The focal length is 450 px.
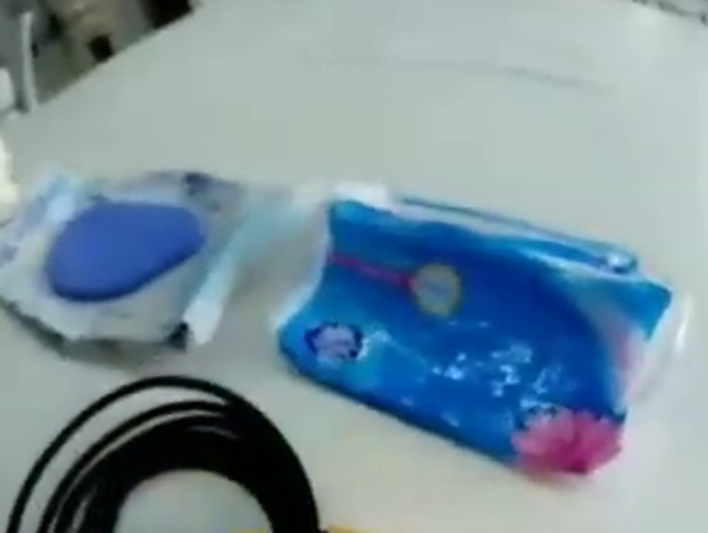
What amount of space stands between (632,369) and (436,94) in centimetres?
25.1

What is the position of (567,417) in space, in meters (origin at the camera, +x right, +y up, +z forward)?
(0.070, -0.045, 0.127)

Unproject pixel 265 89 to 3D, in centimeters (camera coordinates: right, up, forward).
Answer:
(-7.1, 15.5, 36.4)

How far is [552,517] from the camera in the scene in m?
0.111

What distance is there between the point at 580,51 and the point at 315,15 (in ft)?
1.169

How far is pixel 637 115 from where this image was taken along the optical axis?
28.5cm

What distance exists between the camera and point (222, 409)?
14.3 centimetres

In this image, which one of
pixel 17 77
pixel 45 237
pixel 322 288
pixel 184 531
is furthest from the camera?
pixel 17 77

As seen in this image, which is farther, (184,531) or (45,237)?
(45,237)

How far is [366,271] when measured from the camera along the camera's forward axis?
0.559 ft

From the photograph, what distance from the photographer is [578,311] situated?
0.460 feet

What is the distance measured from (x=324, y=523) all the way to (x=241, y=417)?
0.148ft

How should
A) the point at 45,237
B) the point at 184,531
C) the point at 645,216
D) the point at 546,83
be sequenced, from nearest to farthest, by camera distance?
the point at 184,531 → the point at 645,216 → the point at 45,237 → the point at 546,83

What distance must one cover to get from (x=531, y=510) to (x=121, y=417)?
0.151m

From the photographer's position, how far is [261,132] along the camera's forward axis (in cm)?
30.2

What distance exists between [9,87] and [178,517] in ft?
6.608

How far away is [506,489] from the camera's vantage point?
0.120 meters

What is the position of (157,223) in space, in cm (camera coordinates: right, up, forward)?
(-10.2, 2.5, 22.1)

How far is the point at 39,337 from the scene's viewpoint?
187 mm

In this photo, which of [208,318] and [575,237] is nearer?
[208,318]

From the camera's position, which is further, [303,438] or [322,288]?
[322,288]

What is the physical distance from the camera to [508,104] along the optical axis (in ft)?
0.976

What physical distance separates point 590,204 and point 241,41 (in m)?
0.479
